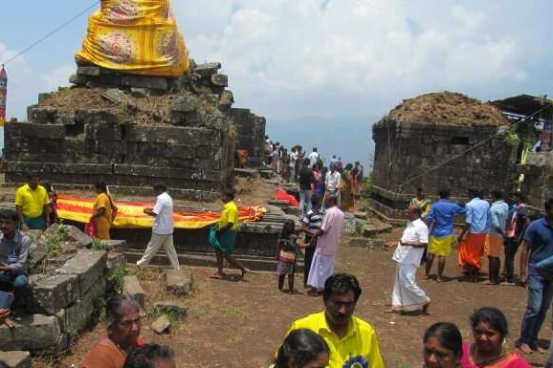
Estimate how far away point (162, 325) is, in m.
6.758
